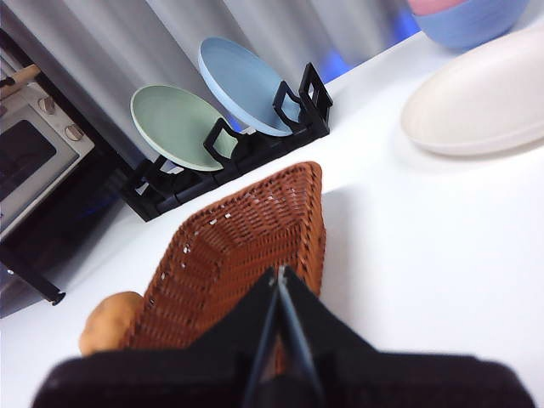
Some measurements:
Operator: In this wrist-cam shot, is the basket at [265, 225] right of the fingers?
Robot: no
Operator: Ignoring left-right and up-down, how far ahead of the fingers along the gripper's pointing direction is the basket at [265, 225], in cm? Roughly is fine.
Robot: 29
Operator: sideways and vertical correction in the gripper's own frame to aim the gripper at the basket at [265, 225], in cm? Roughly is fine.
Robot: left 2, down 11
